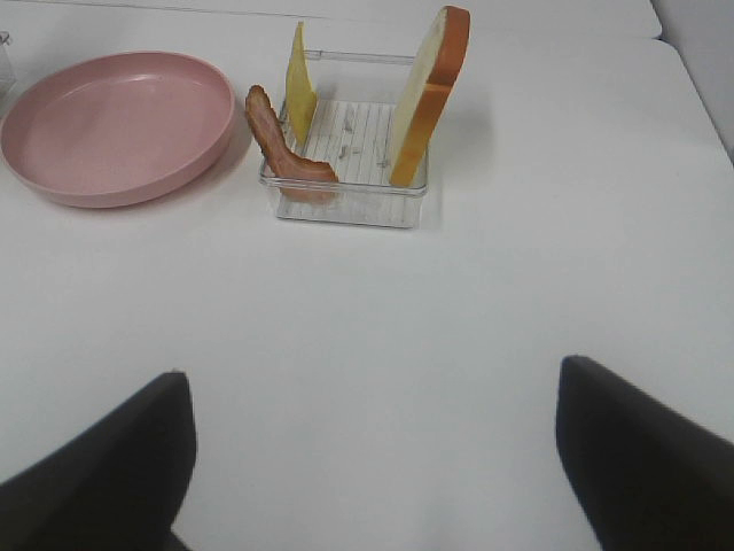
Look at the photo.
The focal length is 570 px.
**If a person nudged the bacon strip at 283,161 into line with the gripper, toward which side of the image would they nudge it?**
Right

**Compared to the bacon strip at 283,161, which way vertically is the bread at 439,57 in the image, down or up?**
Up

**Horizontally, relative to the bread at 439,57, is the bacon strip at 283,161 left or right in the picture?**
Left

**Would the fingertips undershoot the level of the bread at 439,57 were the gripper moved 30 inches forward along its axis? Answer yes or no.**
No

